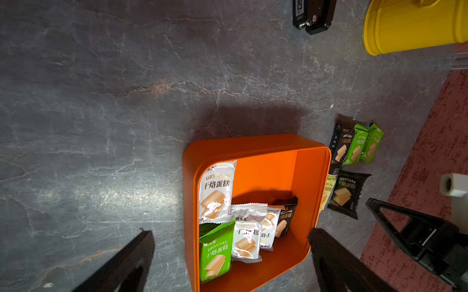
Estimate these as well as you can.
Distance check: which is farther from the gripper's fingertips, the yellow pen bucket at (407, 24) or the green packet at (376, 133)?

green packet

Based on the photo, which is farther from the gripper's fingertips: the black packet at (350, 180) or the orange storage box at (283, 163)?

black packet

